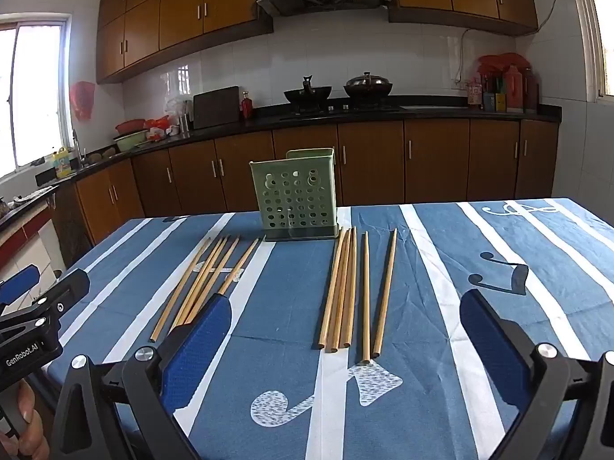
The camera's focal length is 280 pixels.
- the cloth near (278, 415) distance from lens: 7.2 inches
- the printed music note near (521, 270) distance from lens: 13.2 inches
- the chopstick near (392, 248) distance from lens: 16.4 inches
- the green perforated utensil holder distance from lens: 16.9 inches
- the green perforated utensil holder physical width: 5.1 inches
